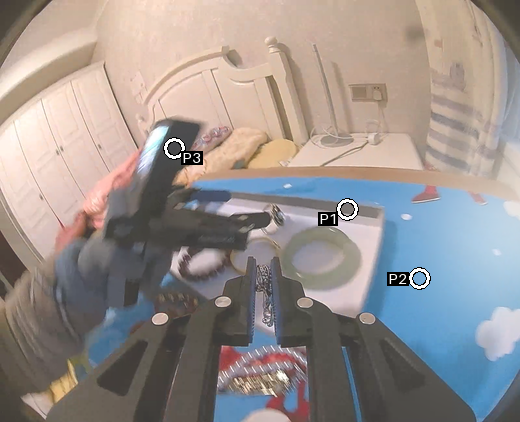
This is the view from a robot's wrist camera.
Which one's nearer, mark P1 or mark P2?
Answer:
mark P2
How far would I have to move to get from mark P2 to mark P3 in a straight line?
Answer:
10.0 in
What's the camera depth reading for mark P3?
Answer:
5.3 in
